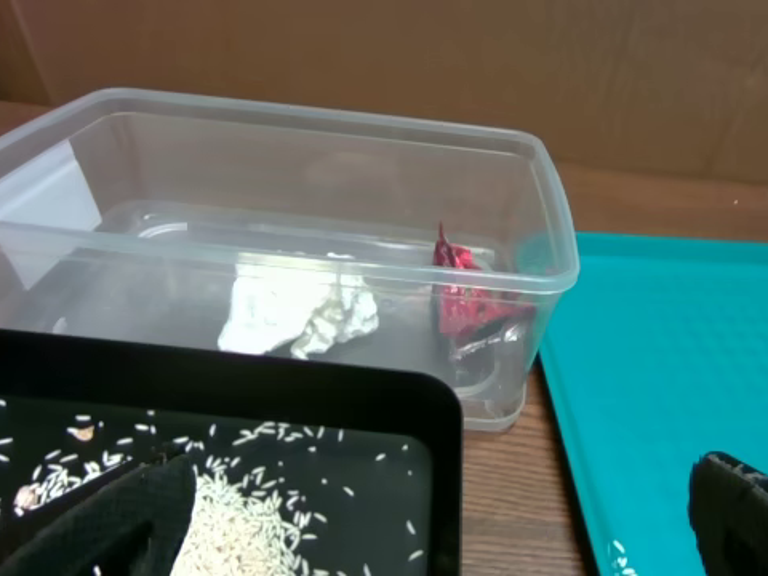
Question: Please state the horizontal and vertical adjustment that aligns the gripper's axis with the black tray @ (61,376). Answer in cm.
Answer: Left by 20cm; down by 9cm

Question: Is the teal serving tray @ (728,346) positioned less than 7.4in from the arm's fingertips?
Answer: Nope

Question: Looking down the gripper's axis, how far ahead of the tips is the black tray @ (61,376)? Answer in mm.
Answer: 148mm

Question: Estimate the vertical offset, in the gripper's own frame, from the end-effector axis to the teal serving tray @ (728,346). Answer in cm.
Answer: Down by 13cm

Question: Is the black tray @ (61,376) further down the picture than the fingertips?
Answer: Nope

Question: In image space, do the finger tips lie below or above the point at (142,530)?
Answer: Above

